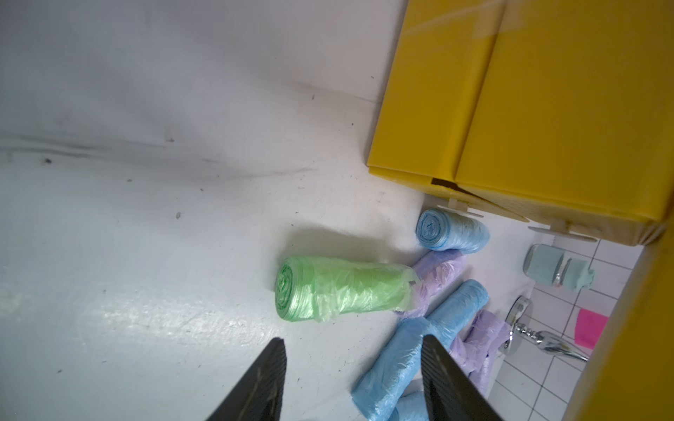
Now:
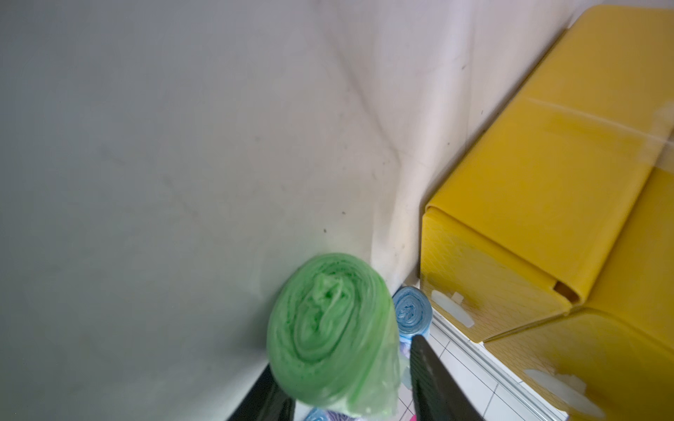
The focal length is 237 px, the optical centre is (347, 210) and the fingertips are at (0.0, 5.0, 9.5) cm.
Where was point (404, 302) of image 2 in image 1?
[425, 223]
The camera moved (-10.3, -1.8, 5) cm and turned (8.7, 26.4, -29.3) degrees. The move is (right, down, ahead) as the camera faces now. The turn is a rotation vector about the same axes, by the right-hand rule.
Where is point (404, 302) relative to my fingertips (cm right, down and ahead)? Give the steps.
In image 1: (425, 223)
Lens distortion: small
Corrected for the turn = (425, 223) rotated by (-8.7, -26.4, 29.3) degrees = (292, 267)
Parallax in x = 292 - 404 = -112 px
Pixels from centre = 292 - 347 = -55 px
Depth = (focal length * move right - pixels from centre * move ahead) / parallax = (237 * (-10.3) - (-55) * 5) / (-112) = (-2441.1 - (-275)) / (-112) = -2166.1 / (-112) = 19.3 cm
Right of the camera: about 4.7 cm
Down from the camera: about 7.0 cm
Offset = (right, down, depth) - fingertips = (4.7, 7.0, 19.3) - (0.0, 5.0, 9.5) = (4.7, 2.0, 9.8) cm
If I closed now, would that point be between the fingertips? no
